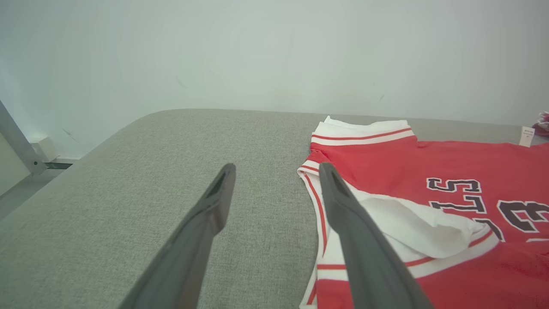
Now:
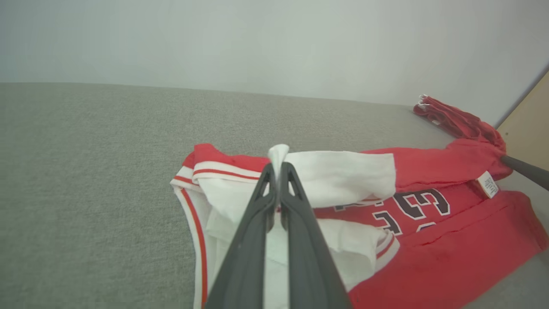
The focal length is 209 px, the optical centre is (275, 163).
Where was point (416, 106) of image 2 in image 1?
[535, 125]
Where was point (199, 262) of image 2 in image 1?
[319, 218]
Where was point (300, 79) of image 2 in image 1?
[395, 102]
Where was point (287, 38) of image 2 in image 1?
[384, 66]
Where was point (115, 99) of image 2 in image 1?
[253, 118]
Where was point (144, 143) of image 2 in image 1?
[277, 145]
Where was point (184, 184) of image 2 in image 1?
[307, 170]
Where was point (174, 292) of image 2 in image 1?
[304, 231]
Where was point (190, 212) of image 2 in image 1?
[311, 188]
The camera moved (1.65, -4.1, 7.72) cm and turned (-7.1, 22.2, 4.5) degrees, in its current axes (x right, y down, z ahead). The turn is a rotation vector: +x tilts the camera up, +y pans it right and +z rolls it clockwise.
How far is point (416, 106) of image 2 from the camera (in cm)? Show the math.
In image 1: (535, 125)
Lens distortion: too large to triangulate
Depth ≈ 50.0 cm
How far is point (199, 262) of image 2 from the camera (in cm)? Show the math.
In image 1: (319, 218)
Lens distortion: small
Corrected for the turn = (319, 218) rotated by (7.1, -22.2, -4.5) degrees = (240, 190)
Disparity in y = 190 − 262 = -72 px
Pixels from centre = 190 − 163 = 27 px
Depth = (focal length × move down − pixels from centre × move ahead) / disparity = (209 × (-4.1) − 27 × 7.72) / (-72) = (-856.9 − 208.44) / (-72) = -1065.34 / (-72) = 14.8 cm
